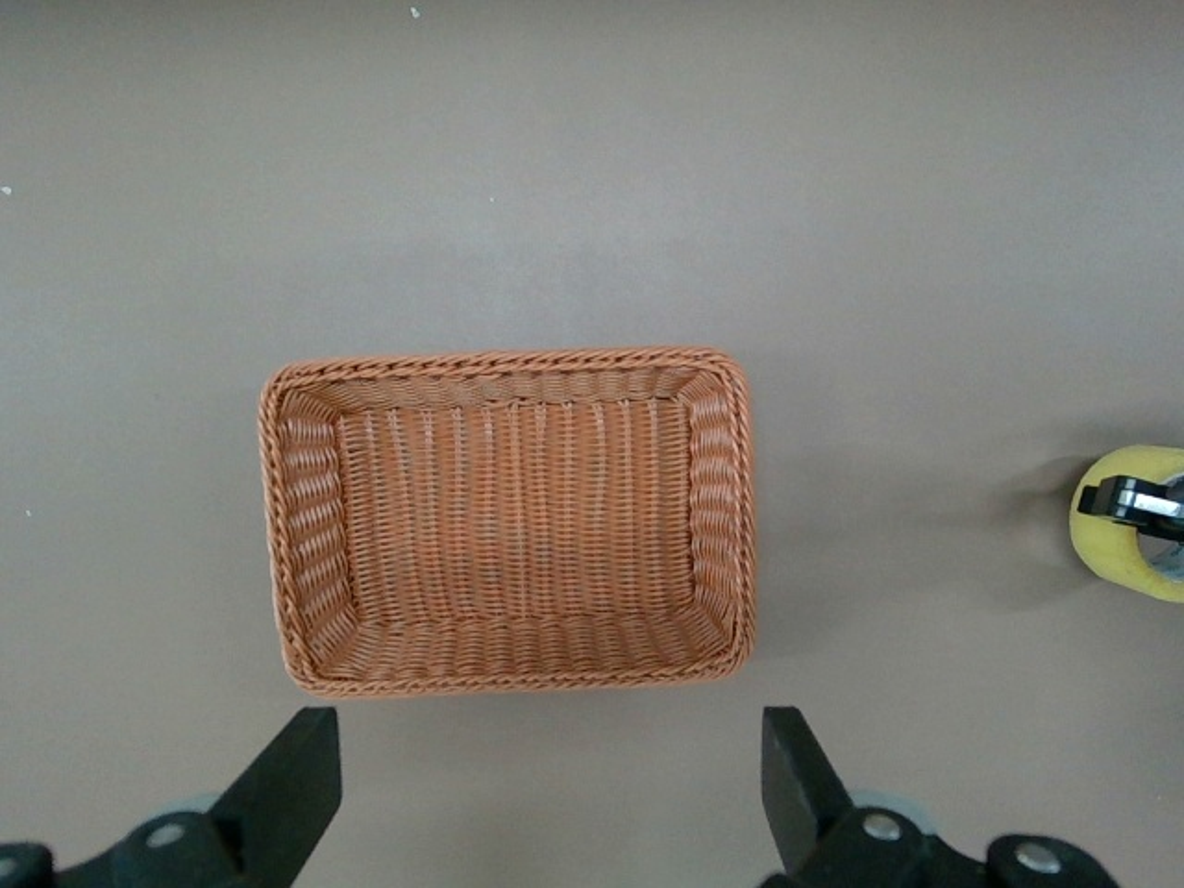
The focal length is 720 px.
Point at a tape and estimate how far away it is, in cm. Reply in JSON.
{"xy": [1110, 548], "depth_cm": 53.8}
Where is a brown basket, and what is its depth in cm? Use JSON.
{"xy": [498, 361], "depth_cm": 50.0}
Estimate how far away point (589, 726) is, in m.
0.589
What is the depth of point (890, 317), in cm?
56.3
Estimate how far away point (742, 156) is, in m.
0.546
